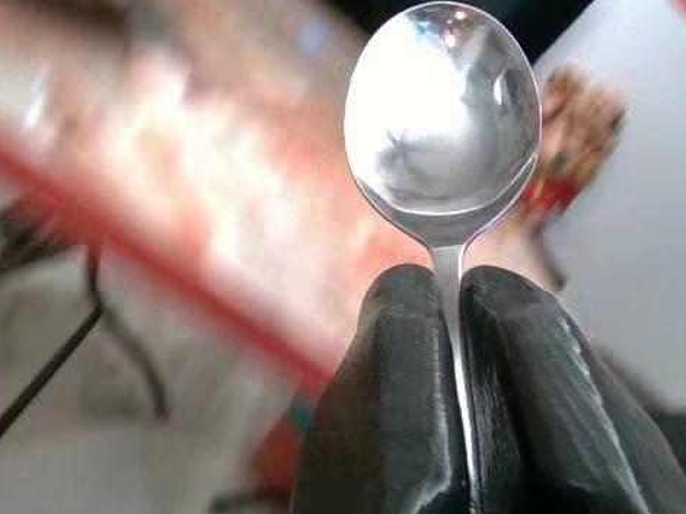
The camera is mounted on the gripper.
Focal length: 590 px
more remote of the metal spoon near <442, 123> and the point at <428, 370> = metal spoon near <442, 123>
more remote of the point at <373, 140> and the point at <200, 437> = point at <200, 437>
more remote of the point at <112, 433> and the point at <373, 201> = point at <112, 433>
the point at <476, 63> camera range (millimetres) = 126
the point at <490, 128> depth (from camera) (millimetres) = 128
